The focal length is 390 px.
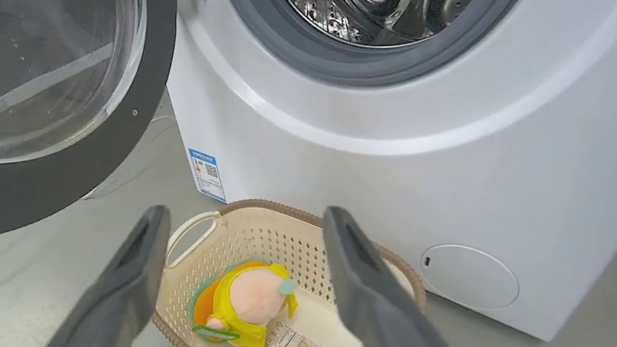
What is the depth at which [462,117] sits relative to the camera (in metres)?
0.42

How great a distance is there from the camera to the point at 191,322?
50.0 centimetres

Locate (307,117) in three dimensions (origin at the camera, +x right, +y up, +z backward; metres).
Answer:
(-0.003, 0.075, -0.526)

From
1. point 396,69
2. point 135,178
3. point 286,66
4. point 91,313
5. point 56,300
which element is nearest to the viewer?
point 91,313

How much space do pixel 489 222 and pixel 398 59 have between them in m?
0.20

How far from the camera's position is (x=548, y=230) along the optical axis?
1.399 ft

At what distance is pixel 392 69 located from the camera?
0.43 meters

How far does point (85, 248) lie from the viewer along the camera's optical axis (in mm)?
696

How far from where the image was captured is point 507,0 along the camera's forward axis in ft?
1.16

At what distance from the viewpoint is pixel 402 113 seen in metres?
0.45

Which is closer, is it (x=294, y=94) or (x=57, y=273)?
(x=294, y=94)

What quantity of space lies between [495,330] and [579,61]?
0.37 meters

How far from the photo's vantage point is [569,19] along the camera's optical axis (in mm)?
337

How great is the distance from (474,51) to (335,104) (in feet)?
0.53

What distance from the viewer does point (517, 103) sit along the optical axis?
38.6cm

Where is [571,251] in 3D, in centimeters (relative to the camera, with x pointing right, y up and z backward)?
(26.0, -7.9, -42.7)

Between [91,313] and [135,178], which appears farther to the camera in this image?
[135,178]

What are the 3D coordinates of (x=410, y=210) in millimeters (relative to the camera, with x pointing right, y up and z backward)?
(123, -46, -502)

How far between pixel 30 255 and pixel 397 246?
2.289 feet

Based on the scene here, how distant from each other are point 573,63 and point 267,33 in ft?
1.02

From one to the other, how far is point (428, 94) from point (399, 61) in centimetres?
4.5

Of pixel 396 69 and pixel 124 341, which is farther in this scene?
pixel 396 69

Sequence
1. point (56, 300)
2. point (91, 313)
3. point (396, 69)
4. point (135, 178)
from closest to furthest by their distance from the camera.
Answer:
point (91, 313), point (396, 69), point (56, 300), point (135, 178)
